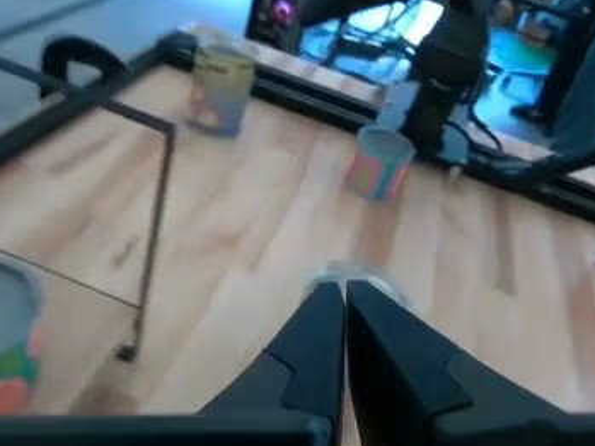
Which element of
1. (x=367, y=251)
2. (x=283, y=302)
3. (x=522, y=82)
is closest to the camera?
(x=283, y=302)

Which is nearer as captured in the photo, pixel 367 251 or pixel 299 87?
pixel 367 251

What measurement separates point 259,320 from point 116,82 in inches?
14.25

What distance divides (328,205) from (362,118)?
20.7cm

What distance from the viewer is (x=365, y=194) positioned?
24.19 inches

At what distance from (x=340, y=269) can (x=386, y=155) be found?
0.264 m

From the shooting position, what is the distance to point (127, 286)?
1.387ft

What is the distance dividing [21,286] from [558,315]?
47.8 cm

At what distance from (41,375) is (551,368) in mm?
403

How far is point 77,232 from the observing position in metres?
0.453

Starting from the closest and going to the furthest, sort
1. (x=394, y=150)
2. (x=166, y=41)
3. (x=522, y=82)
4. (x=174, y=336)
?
(x=174, y=336) → (x=394, y=150) → (x=166, y=41) → (x=522, y=82)

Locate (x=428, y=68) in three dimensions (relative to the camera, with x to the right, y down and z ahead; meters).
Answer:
(0.159, -0.188, 0.668)

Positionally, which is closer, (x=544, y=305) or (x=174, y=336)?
(x=174, y=336)

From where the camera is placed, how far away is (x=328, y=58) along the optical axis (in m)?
2.904

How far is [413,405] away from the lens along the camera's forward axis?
6.6 cm

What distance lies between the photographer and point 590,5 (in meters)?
2.026

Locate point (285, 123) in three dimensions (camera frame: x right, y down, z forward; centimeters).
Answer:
(-1.5, -12.7, 70.2)

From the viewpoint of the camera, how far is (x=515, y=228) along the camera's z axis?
25.62 inches

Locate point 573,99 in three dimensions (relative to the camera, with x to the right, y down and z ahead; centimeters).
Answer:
(125.2, -56.1, 249.3)

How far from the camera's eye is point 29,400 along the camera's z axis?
11.29 inches

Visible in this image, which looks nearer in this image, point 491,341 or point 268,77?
point 491,341

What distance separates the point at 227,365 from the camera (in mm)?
392

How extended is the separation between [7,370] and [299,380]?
0.233 meters
